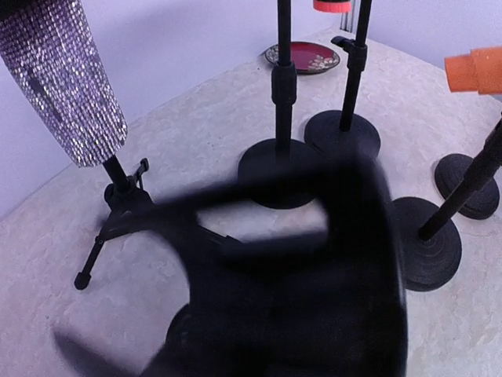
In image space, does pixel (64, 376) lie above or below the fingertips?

below

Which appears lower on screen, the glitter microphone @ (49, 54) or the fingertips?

the fingertips

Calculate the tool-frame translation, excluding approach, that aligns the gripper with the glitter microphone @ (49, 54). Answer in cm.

7.4cm left, then 9.8cm up

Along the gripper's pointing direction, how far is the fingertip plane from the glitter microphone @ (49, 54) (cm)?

approximately 2.5cm

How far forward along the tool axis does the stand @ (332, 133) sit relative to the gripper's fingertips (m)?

approximately 0.301m

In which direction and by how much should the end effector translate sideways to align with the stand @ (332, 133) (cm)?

11.1cm right

